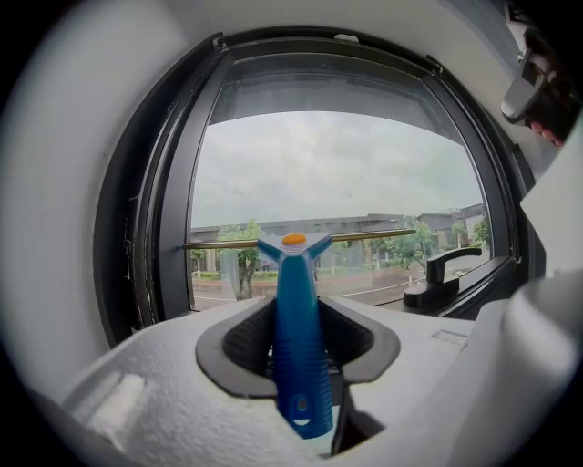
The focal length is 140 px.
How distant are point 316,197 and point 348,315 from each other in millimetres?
829

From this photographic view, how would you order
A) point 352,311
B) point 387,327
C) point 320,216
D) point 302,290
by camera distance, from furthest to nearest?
point 320,216, point 302,290, point 352,311, point 387,327

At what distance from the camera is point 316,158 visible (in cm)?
88.7

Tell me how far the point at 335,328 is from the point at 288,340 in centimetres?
3.1

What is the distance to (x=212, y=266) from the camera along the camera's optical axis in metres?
0.725

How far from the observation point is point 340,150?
0.904 metres

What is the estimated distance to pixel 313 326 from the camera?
8.2 cm

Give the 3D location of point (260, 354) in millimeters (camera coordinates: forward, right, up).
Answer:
(77, -24, -88)

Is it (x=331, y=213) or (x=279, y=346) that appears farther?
(x=331, y=213)

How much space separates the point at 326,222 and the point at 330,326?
2.535ft

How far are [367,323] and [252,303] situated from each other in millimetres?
75

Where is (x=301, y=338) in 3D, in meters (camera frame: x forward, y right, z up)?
(0.074, 0.005, -0.069)

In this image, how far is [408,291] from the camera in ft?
0.481

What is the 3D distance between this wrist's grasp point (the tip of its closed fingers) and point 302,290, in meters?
0.010

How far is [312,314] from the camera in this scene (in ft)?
0.294

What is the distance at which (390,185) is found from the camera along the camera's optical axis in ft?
2.884

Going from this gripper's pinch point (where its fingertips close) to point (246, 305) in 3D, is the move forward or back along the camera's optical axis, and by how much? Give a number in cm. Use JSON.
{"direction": "back", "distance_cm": 2.4}

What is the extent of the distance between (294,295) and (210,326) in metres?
0.061

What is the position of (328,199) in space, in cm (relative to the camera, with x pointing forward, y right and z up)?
(84.8, 21.9, 20.1)

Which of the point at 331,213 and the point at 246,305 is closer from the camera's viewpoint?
the point at 246,305

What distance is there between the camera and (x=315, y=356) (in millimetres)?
66

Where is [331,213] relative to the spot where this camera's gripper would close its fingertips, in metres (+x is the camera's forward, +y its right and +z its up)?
(0.724, 0.223, 0.159)

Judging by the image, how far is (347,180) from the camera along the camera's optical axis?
87.1 cm

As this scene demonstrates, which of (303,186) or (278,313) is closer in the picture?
(278,313)

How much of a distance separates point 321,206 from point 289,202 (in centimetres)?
20.0

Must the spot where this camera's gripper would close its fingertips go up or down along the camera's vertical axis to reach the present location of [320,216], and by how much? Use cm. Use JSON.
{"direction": "up", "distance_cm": 14.1}

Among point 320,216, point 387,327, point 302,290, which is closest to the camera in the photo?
point 387,327
